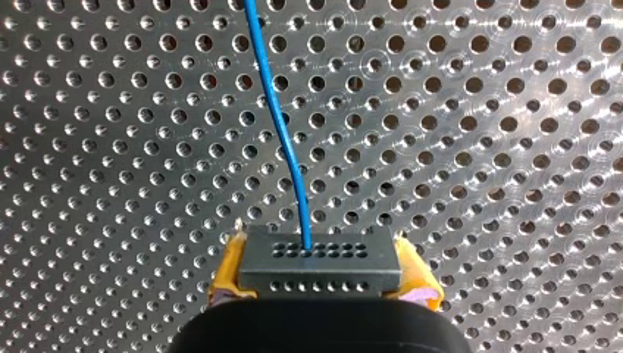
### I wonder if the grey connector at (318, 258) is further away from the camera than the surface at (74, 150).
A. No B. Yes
A

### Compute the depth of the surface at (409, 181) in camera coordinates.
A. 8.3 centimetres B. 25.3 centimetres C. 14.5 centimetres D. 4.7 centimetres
B

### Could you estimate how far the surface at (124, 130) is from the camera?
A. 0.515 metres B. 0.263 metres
B

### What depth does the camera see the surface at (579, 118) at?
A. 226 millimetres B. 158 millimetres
A

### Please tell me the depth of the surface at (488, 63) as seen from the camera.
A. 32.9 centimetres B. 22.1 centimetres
B

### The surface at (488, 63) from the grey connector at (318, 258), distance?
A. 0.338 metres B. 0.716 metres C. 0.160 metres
C

